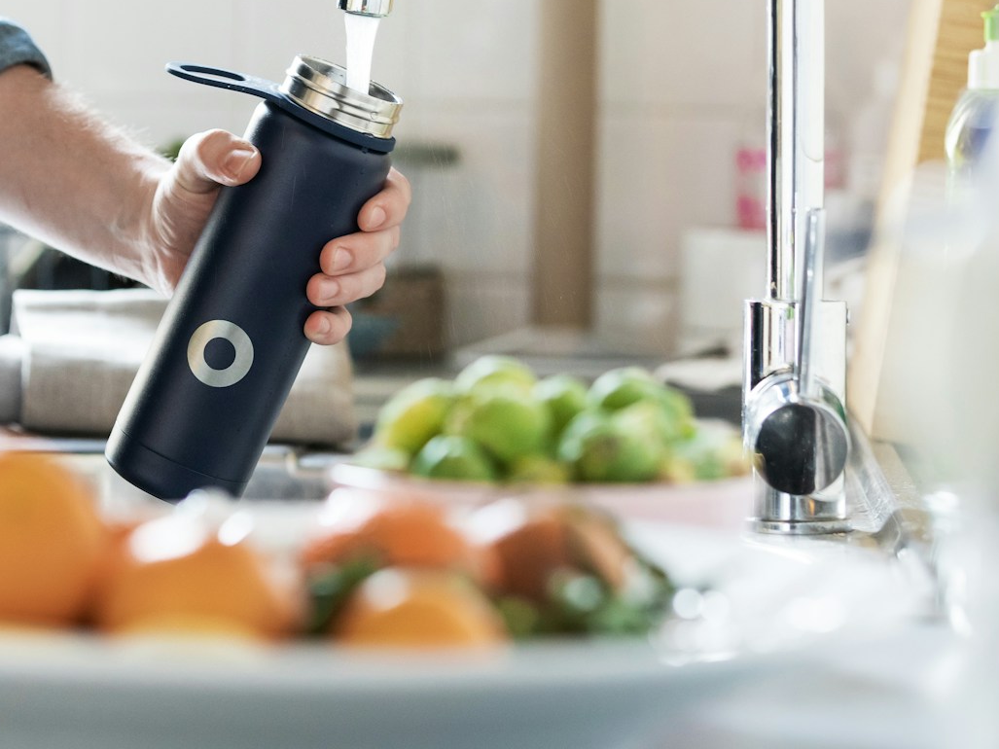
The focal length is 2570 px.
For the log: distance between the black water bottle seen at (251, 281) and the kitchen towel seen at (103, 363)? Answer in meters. Looks like 0.55 m.
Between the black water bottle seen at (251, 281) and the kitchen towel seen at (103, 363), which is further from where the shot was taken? It's the kitchen towel.
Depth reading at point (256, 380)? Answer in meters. Around 1.21 m.
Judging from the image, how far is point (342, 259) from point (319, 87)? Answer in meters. Looks like 0.08 m.
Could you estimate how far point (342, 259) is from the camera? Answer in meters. I'd estimate 1.21 m.
